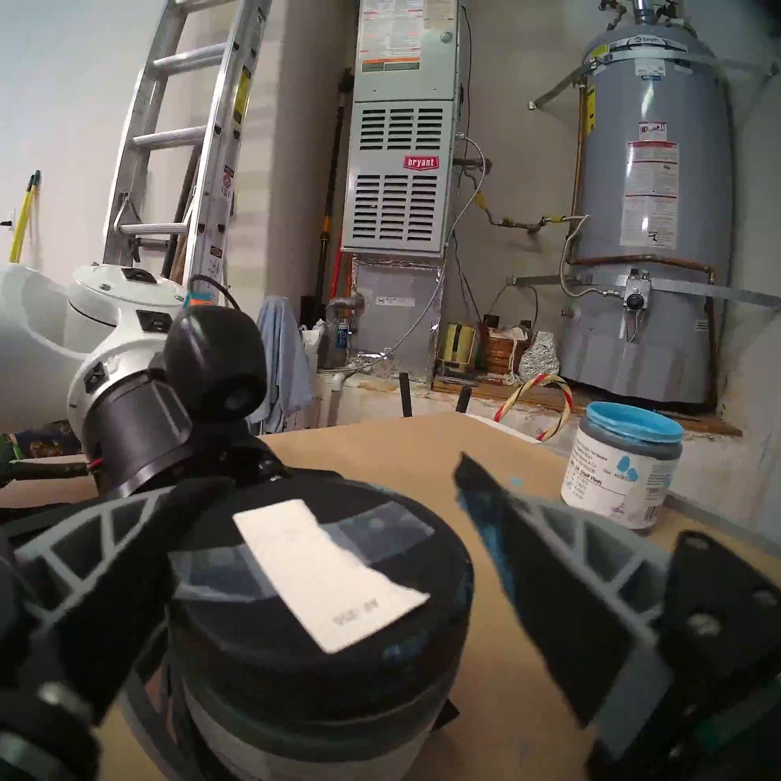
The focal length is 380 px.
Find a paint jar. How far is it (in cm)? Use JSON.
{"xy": [628, 448], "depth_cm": 22.8}
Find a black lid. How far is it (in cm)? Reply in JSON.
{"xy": [250, 652], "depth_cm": 6.4}
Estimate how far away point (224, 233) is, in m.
1.156
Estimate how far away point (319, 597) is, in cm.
7.7
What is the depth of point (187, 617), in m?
0.071
